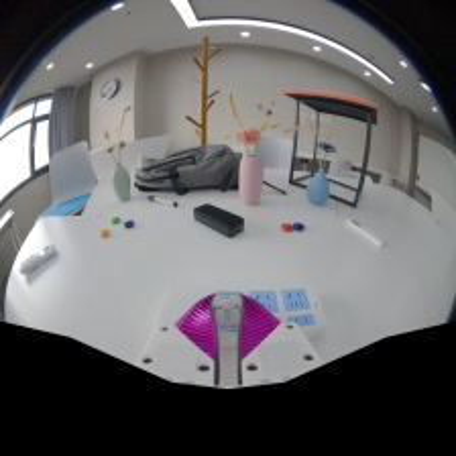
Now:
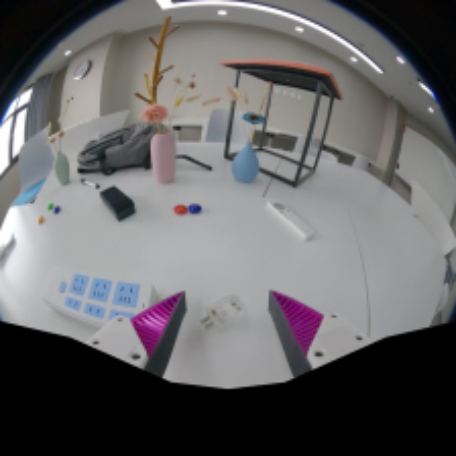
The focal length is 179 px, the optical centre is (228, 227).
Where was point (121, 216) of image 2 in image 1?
[232, 233]
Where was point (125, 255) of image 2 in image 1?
[257, 269]
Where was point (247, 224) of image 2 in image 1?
[341, 238]
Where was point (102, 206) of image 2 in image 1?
[197, 223]
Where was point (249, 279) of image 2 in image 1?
[362, 277]
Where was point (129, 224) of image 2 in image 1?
[241, 241]
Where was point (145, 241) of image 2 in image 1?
[270, 255]
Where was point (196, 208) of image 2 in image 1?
[299, 226]
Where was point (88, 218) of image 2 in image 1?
[185, 235]
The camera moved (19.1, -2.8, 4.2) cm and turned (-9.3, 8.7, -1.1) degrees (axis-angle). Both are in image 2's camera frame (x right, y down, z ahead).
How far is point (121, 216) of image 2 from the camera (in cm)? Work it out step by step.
Match in image 1: (232, 233)
Lens distortion: too large to triangulate
Depth by eye ≈ 34.8 cm
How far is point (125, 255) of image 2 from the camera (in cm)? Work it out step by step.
Match in image 1: (257, 269)
Lens distortion: too large to triangulate
Depth by eye ≈ 28.4 cm
